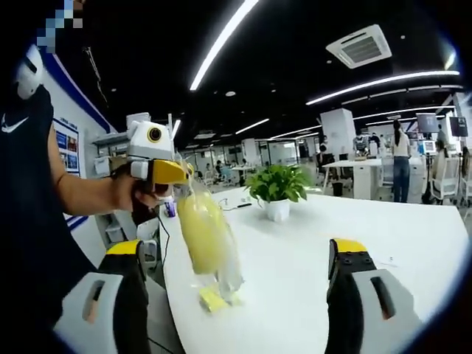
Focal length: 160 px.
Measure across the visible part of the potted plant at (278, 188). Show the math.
Real span ≈ 27.3 cm
Edges: (263, 201), (302, 171)
Span in pixels = √((302 - 263)² + (201 - 171)²) = 49 px
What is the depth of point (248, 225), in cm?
85.1
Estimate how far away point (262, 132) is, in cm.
560.4
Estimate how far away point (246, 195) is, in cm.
157.6
